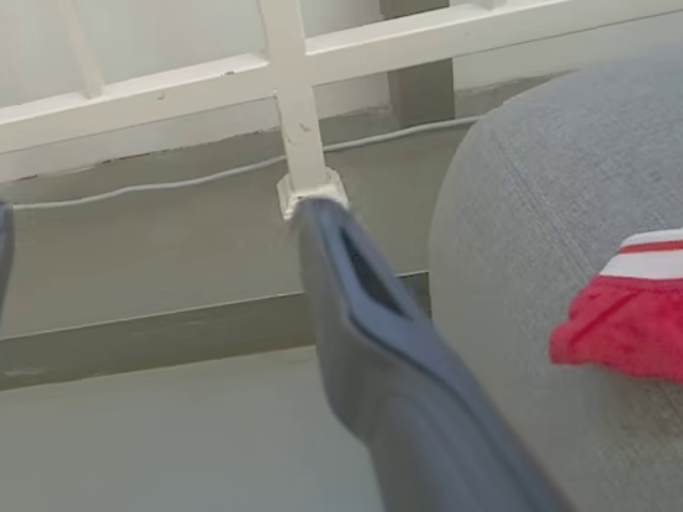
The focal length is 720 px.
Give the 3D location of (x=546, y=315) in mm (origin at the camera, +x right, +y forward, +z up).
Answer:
(90, 375, -25)

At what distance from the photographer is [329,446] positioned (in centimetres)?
68.6

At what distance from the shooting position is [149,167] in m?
0.954

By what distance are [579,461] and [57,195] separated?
30.37 inches

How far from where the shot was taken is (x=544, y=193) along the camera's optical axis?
0.408 m

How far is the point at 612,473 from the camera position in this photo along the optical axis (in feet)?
1.054

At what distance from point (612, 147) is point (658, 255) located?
121 millimetres

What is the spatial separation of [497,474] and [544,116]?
0.395 metres

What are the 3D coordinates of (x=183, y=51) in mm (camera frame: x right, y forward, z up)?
(-210, 958, 282)

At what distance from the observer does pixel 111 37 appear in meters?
0.922

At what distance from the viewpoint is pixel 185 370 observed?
30.10 inches

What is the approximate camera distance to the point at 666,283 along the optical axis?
0.953ft

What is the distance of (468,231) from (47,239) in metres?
0.584

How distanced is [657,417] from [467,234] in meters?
0.172

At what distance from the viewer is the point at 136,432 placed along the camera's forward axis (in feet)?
2.318

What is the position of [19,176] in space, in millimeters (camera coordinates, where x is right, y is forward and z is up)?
(-467, 984, 112)

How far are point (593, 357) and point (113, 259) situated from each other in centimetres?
60.7

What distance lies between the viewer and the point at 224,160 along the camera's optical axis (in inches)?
37.28
